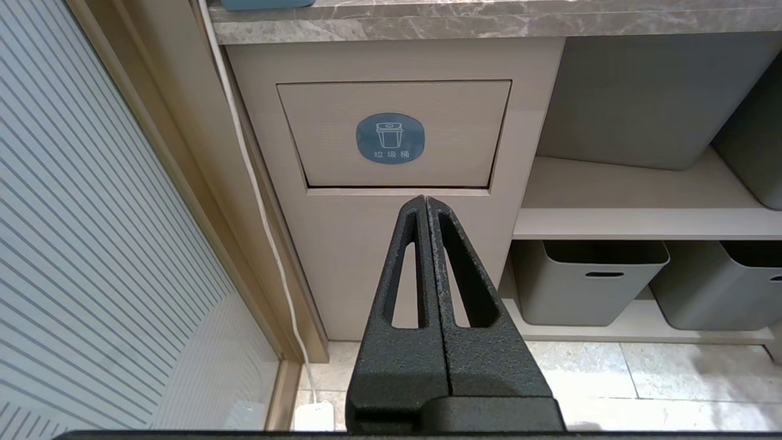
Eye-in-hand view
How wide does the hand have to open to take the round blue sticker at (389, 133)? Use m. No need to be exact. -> 0.10 m
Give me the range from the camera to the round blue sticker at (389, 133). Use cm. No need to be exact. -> 57 cm
